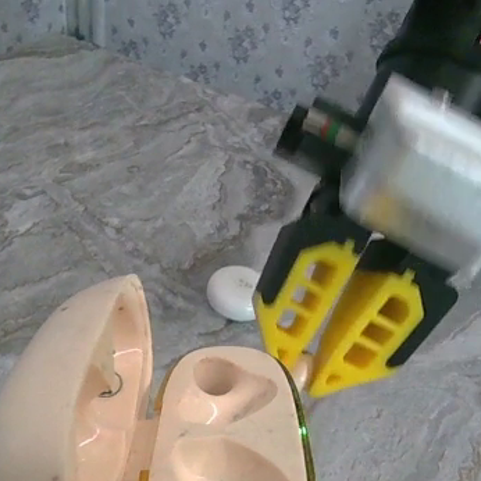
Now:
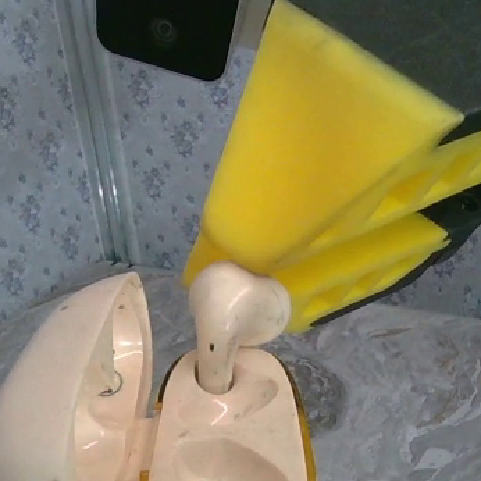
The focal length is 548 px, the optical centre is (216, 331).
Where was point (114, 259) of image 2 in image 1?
[78, 36]
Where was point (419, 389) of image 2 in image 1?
hidden
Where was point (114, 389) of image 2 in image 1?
moved
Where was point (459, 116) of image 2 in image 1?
moved
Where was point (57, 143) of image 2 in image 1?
out of view
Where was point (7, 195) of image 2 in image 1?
out of view
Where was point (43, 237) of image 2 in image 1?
out of view
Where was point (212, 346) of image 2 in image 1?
moved
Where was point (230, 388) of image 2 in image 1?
moved
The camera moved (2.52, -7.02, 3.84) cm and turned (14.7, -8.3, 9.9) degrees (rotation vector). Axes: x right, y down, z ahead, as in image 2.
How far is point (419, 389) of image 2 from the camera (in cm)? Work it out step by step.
In image 1: hidden, so can't triangulate
Depth ≈ 50.1 cm
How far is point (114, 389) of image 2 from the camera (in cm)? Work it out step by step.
In image 1: it moved, so can't triangulate
Depth ≈ 8.1 cm
